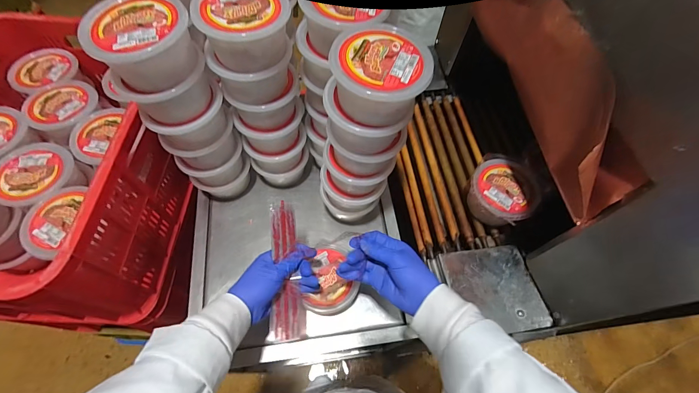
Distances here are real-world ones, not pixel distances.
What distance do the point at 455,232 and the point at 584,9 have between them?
0.367 metres

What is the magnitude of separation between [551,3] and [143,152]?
2.212ft

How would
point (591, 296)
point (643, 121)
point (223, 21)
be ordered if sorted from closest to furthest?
point (643, 121) < point (223, 21) < point (591, 296)

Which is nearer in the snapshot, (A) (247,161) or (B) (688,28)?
(B) (688,28)

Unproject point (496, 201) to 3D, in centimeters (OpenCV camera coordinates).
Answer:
(25.3, 0.9, 55.6)

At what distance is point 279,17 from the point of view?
40.4 cm

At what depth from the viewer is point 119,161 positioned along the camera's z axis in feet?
1.632

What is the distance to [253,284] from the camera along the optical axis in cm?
44.2

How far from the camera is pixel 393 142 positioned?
1.554 ft

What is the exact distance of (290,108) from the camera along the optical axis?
1.836 ft

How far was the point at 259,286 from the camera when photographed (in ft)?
1.447

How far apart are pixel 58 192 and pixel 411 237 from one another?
2.023ft

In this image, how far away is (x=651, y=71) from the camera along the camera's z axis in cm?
32.2

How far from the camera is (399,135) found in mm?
473

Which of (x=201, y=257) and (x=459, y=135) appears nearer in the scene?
(x=201, y=257)

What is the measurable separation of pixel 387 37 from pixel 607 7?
246mm

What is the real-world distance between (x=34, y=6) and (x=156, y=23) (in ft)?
3.515

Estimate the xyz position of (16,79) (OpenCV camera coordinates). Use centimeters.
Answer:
(-64.6, -22.8, 63.2)

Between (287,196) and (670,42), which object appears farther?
(287,196)

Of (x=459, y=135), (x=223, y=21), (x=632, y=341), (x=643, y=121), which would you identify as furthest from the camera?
(x=632, y=341)

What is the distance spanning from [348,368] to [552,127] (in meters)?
1.137

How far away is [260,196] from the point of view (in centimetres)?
69.3

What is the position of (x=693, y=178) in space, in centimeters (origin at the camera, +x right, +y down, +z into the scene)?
(34.4, -1.8, 32.2)
